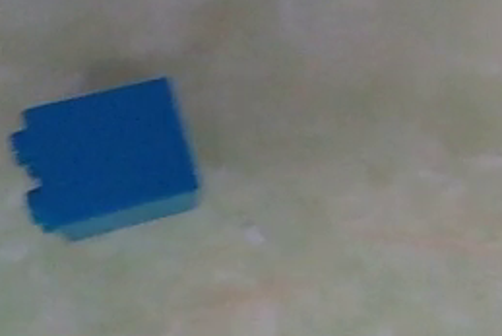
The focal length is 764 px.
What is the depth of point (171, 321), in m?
0.222
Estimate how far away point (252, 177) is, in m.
0.236
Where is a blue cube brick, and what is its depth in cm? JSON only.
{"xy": [105, 158], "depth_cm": 19.6}
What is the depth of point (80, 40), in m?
0.231
